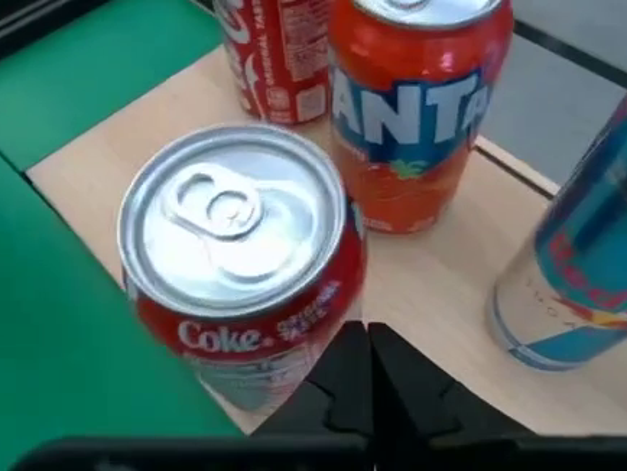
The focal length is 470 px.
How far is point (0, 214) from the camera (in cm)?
32.8
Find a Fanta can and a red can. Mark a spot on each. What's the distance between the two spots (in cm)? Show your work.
Fanta can: at (418, 49), depth: about 14.9 cm
Red can: at (273, 28), depth: about 22.6 cm
Difference across the image: about 7.0 cm
Depth difference = 22.6 - 14.9 = 7.7 cm
Straight-line distance = sqrt(difference across the image^2 + depth difference^2) = sqrt(7.0^2 + 7.7^2) = 10.4 cm
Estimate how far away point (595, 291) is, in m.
0.146
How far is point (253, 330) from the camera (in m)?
0.116
